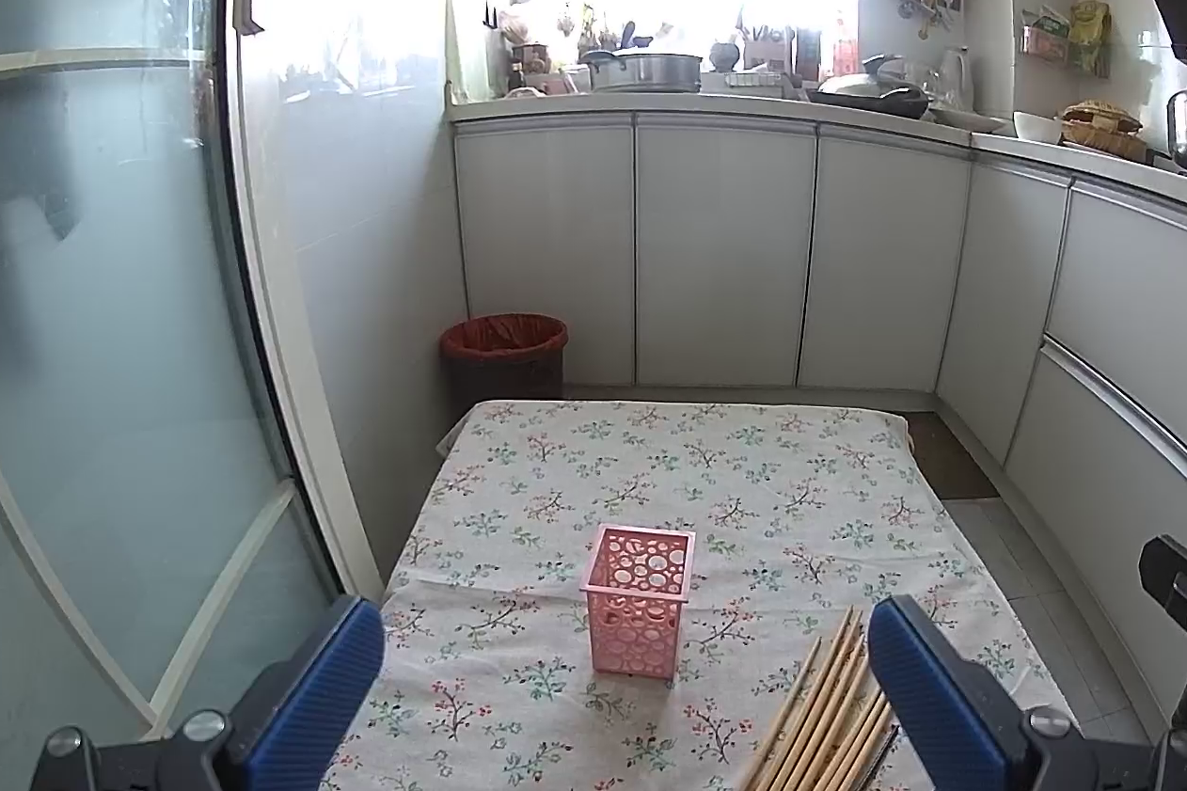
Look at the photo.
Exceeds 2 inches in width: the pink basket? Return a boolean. true
